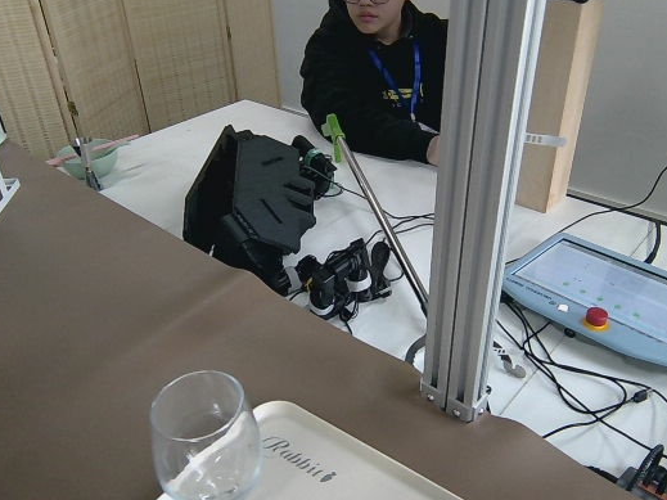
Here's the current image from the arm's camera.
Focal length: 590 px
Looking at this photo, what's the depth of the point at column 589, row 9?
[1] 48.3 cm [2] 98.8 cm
2
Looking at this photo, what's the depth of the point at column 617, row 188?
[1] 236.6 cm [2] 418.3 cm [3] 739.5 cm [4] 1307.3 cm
1
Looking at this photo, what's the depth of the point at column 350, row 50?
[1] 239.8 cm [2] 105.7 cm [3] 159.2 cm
3
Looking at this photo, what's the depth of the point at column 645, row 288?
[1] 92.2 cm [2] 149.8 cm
1
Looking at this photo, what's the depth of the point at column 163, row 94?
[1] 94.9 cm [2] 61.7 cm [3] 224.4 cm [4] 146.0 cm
3
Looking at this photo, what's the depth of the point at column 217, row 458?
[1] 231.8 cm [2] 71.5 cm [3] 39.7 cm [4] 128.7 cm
3
